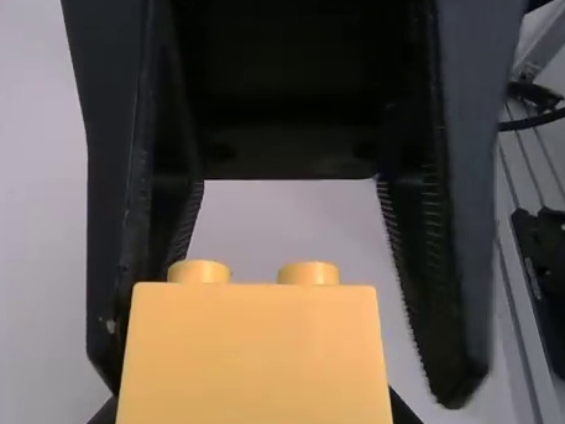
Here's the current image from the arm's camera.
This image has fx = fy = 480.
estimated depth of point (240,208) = 43.5 cm
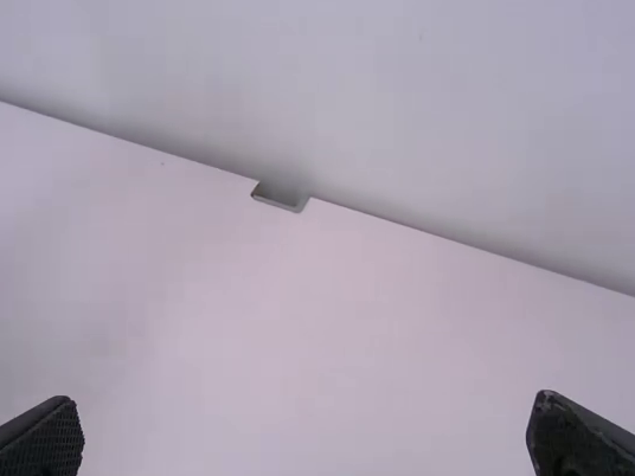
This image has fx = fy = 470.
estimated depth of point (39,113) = 66.8 cm
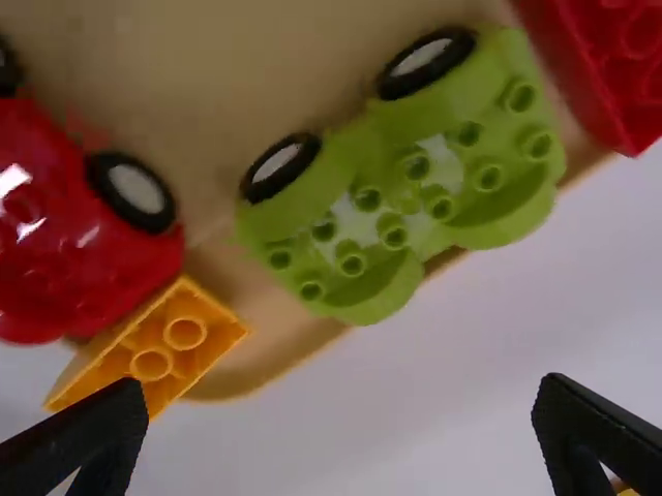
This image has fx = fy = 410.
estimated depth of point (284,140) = 12.5 cm
